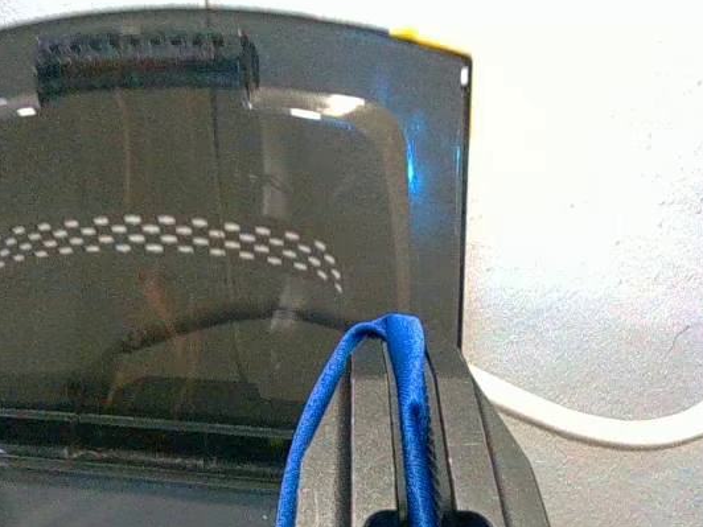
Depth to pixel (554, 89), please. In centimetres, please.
47.3 cm
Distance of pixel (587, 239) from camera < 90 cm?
Yes
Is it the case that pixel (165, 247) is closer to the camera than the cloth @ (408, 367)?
No
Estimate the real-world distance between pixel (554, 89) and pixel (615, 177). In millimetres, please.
94 mm
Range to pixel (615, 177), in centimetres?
47.6 cm
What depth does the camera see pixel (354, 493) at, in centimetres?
6.8 cm
